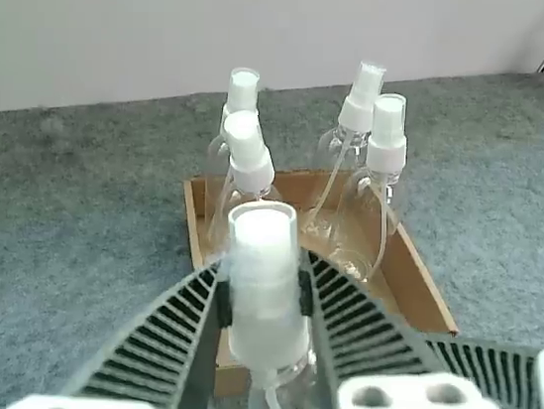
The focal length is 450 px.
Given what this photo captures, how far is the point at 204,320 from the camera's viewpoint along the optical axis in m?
0.106

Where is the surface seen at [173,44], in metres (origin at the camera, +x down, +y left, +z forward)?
(-0.178, 0.109, 0.495)

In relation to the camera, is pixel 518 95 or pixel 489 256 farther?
pixel 518 95

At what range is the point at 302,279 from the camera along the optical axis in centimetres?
12.5

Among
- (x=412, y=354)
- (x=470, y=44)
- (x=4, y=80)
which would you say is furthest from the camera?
(x=470, y=44)

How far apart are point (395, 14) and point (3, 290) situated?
522 mm

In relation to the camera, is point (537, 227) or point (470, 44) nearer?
point (537, 227)

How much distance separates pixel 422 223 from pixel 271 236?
1.015 ft

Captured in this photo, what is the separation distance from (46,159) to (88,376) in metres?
0.370

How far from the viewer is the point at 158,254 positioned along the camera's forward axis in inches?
13.41

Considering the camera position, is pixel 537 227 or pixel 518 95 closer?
pixel 537 227

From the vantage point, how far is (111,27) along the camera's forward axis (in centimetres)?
46.4

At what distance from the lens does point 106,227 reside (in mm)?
358

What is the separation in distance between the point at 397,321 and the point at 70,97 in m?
0.480

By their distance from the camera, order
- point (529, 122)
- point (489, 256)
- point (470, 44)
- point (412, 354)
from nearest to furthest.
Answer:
point (412, 354) → point (489, 256) → point (529, 122) → point (470, 44)

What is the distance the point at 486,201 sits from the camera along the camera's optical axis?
0.430 m

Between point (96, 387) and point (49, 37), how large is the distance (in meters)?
0.459

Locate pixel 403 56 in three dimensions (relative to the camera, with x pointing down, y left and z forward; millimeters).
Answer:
(-196, -174, 598)

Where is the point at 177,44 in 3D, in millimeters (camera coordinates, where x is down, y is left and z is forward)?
(-179, 105, 497)

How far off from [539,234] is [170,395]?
0.415 m

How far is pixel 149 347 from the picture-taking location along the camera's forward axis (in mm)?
95

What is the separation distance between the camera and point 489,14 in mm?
607

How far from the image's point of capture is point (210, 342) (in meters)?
0.110
